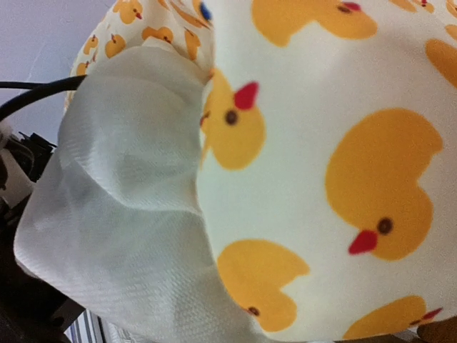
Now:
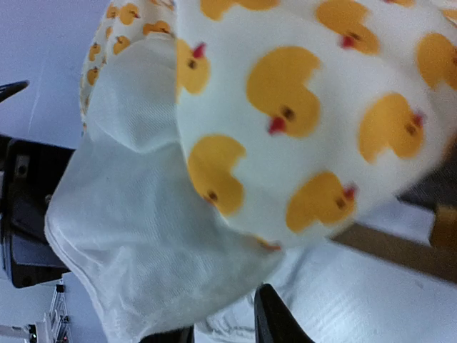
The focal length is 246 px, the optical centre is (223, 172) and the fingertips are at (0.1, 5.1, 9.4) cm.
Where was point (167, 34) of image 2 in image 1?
[169, 45]
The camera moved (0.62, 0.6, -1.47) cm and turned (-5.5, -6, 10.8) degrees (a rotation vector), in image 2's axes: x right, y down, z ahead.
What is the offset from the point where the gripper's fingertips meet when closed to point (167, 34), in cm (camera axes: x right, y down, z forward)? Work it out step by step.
Same point in image 1: (169, 45)
Lens distortion: too large to triangulate
Depth by eye ~ 11.7 cm
Right of the camera ~ -3.1 cm
Down from the camera ~ -7.5 cm
Offset = (right, down, depth) - fingertips = (-3.1, -7.5, 11.7) - (0.1, 5.1, 9.4) = (-3.2, -12.6, 2.3) cm
Is that point where the fingertips would close? no
